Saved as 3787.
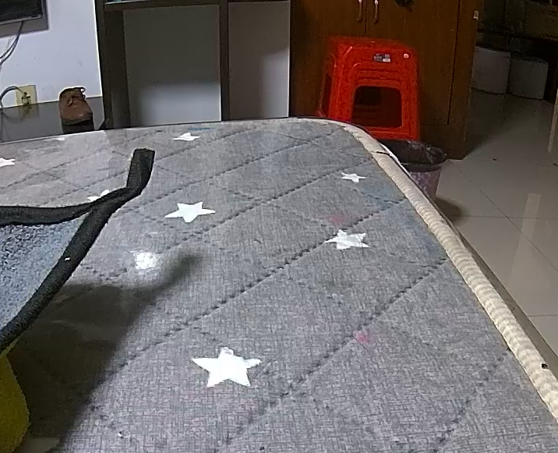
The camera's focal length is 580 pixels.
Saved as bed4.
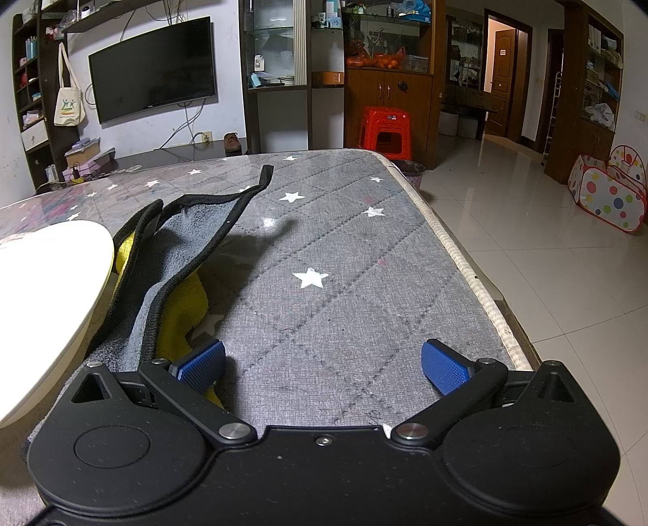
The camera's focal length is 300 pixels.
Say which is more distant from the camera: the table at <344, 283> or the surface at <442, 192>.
The surface at <442, 192>

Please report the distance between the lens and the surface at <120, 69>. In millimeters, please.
1406 millimetres

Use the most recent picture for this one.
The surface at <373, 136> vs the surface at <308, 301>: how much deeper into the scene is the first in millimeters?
1527 millimetres

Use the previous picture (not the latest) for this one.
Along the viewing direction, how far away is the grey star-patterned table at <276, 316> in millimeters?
217 millimetres

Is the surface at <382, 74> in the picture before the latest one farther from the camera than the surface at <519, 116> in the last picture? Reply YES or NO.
NO

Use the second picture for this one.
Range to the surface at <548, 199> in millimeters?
1939 millimetres

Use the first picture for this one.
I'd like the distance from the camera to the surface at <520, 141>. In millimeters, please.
2681 millimetres

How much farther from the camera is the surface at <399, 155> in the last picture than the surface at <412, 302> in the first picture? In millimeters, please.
1532 millimetres

